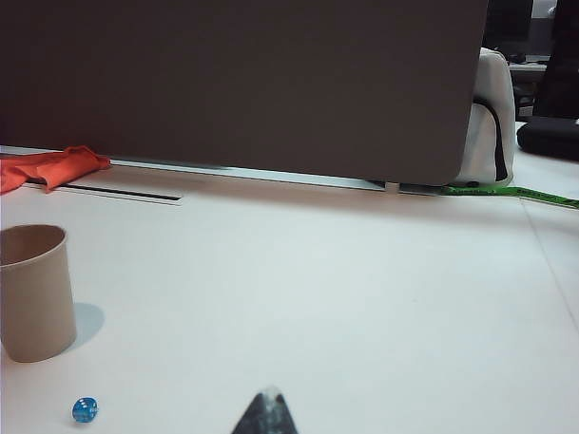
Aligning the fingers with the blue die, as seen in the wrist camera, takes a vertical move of 17.6 centimetres down.
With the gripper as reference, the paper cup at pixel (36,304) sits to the left.
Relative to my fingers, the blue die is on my left.
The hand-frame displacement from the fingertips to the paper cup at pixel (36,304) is 20.2 centimetres left, 14.1 centimetres down and 18.4 centimetres forward.
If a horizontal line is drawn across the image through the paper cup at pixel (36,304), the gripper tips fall below it.
